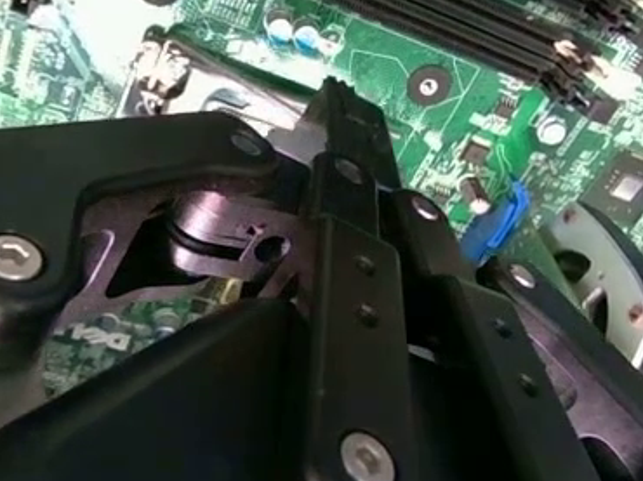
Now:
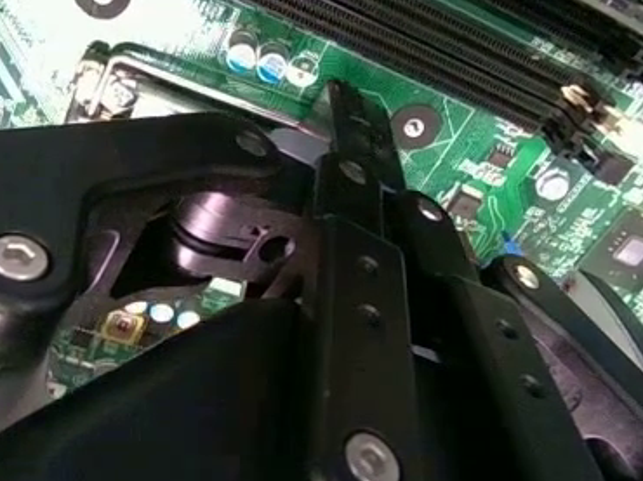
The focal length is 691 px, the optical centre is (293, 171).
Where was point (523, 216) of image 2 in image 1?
[528, 160]
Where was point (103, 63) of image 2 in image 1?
[160, 43]
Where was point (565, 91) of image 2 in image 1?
[557, 46]
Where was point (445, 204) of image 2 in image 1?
[459, 152]
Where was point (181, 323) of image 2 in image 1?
hidden
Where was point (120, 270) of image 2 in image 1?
on the gripper
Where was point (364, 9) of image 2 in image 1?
out of view
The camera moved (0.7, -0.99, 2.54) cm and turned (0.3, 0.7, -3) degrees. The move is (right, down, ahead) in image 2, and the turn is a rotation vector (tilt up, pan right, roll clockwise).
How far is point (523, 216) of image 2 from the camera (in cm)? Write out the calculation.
Match in image 1: (528, 160)
Lens distortion: small
Corrected for the turn = (528, 160) rotated by (-0.3, -0.7, 3) degrees = (519, 176)
Shift in y = 176 - 216 = -40 px
Pixels from centre = 176 - 171 = 5 px
Depth = (focal length * move down - pixels from centre * move ahead) / shift = (691 * (-0.99) - 5 * 2.54) / (-40) = (-684.09 - 12.7) / (-40) = -696.79 / (-40) = 17.4 cm
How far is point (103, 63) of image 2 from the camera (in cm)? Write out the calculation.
Match in image 1: (160, 43)
Lens distortion: small
Corrected for the turn = (160, 43) rotated by (-0.3, -0.7, 3) degrees = (158, 39)
Shift in x = 158 - 103 = 55 px
Pixels from centre = 158 - 293 = -135 px
Depth = (focal length * move right - pixels from centre * move ahead) / shift = (691 * 0.7 - (-135) * 2.54) / 55 = (483.7 - (-342.9)) / 55 = 826.6 / 55 = 15.0 cm
